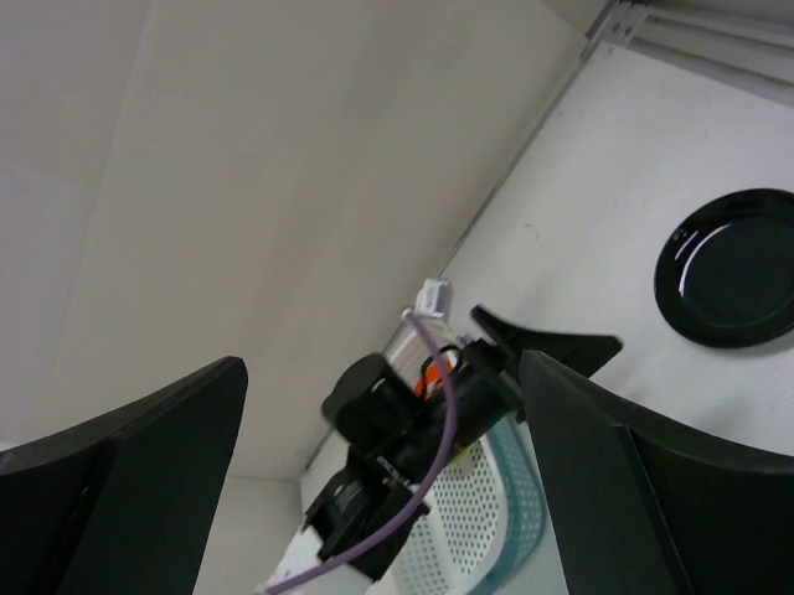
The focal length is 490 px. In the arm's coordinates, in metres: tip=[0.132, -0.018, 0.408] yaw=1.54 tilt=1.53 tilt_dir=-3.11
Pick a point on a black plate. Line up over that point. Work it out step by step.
Black plate: pixel (726, 263)
Spot straight below the gripper: right of the image
Gap right in the image: about -0.019 m
Gap up in the image: about 0.218 m
Image right, in the arm's axes = (cos(yaw), sin(yaw)) = (cos(1.54), sin(1.54)) = (0.031, 1.000)
Image up, in the arm's axes = (-sin(yaw), cos(yaw)) = (-1.000, 0.031)
Move = gap right * image right + gap up * image up = -0.019 * (0.031, 1.000) + 0.218 * (-1.000, 0.031) = (-0.219, -0.012) m
Target = tip + move = (0.132, -0.018) + (-0.219, -0.012) = (-0.087, -0.030) m
Distance to move = sqrt((-0.219)^2 + (-0.012)^2) = 0.219 m
Lined up before the move (within 0.02 m)? 0.219 >= 0.02, so no
